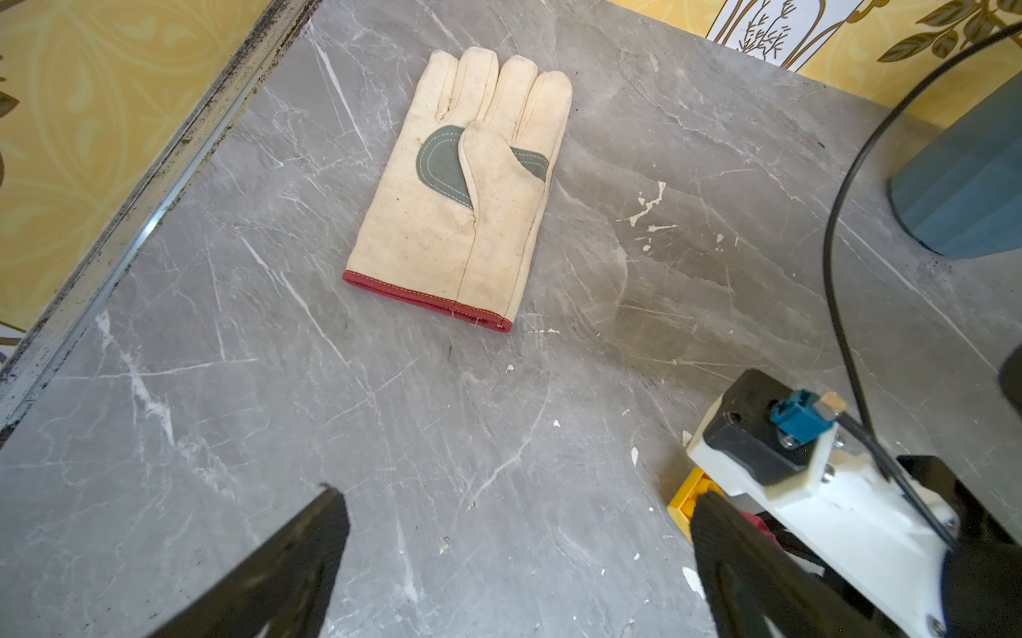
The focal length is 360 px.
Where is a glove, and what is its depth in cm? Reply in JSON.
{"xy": [445, 244], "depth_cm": 27.4}
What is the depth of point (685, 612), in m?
0.23
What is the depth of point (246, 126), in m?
0.29
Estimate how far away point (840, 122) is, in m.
0.41
